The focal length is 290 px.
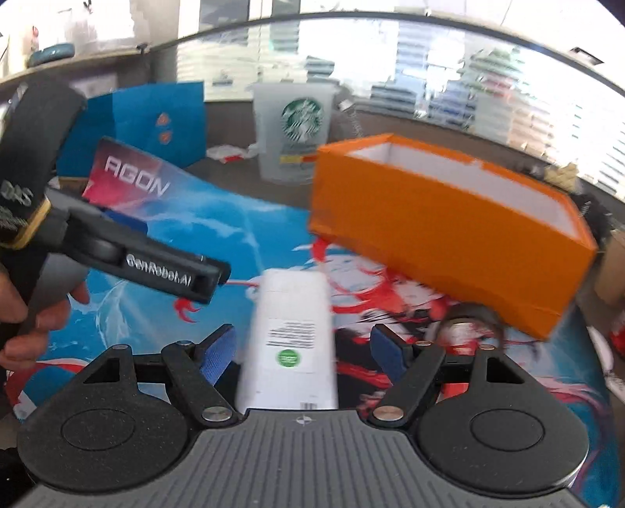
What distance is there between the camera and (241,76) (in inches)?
24.66

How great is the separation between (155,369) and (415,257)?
0.243m

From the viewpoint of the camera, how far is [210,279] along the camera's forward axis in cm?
14.7

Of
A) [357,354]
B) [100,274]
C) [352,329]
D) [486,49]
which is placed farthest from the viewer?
[486,49]

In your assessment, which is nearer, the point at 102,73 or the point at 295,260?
the point at 295,260

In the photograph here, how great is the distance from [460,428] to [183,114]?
65.2 cm

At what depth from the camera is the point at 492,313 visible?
0.542 feet

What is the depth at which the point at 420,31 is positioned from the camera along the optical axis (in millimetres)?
387

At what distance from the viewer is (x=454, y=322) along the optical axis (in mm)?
171

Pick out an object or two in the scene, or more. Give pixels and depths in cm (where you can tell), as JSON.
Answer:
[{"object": "orange box", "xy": [449, 226], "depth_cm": 22.6}, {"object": "white rectangular box", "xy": [291, 332]}, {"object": "mouse mat", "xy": [219, 234], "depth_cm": 33.8}]

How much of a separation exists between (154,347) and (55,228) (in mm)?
127

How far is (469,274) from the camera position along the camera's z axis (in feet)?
0.755

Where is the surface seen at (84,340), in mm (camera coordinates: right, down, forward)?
(-179, 66, 185)

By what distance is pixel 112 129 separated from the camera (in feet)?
1.227

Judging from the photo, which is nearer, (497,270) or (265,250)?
(497,270)

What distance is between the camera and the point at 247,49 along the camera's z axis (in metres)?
0.579

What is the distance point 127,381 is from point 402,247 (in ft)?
0.832

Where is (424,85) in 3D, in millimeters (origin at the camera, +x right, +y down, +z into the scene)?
(233, -328, 443)
